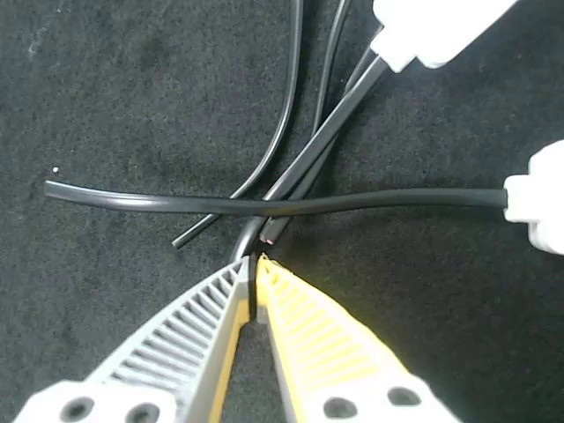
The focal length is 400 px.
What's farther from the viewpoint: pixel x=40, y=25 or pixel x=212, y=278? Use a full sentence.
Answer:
Between pixel x=40, y=25 and pixel x=212, y=278, the one lying at greater depth is pixel x=40, y=25.
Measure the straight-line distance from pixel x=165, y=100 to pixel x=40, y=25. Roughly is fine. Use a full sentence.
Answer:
The vector from pixel x=165, y=100 to pixel x=40, y=25 has a length of 66 mm.
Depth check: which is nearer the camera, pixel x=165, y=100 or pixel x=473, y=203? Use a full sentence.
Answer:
Checking pixel x=165, y=100 against pixel x=473, y=203, the one with less depth is pixel x=473, y=203.
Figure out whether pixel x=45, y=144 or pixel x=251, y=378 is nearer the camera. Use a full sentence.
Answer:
In this photo, of pixel x=251, y=378 and pixel x=45, y=144, the one closer to the camera is pixel x=251, y=378.
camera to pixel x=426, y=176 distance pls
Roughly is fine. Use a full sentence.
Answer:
The distance between the camera and pixel x=426, y=176 comes out to 124 mm.
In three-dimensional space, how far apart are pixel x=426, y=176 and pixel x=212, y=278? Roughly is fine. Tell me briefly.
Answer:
Pixel x=426, y=176 and pixel x=212, y=278 sit about 72 mm from each other.
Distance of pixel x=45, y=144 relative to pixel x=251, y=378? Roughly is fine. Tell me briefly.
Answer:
The distance from pixel x=251, y=378 to pixel x=45, y=144 is 121 mm.
